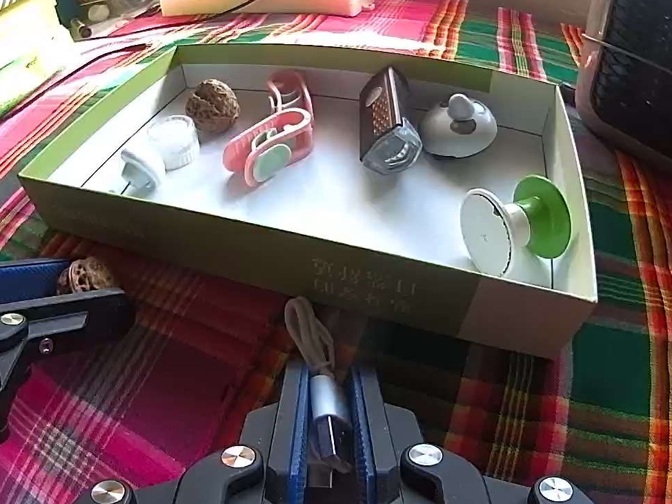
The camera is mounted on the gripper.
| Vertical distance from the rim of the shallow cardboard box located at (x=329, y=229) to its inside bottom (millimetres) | 35 millimeters |
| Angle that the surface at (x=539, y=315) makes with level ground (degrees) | 89° |
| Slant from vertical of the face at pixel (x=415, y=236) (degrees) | 89° |
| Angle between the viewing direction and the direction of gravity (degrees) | 42° |
